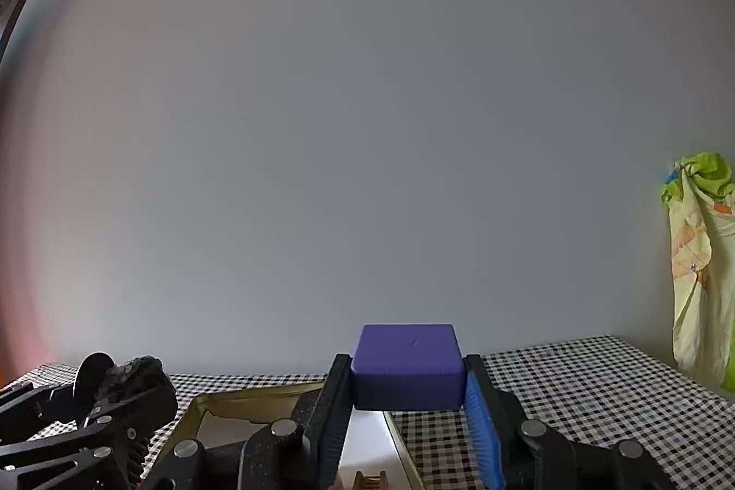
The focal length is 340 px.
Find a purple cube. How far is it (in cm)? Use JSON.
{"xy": [406, 368], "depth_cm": 11.2}
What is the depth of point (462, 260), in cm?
45.9
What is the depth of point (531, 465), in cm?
7.0
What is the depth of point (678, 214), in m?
0.434
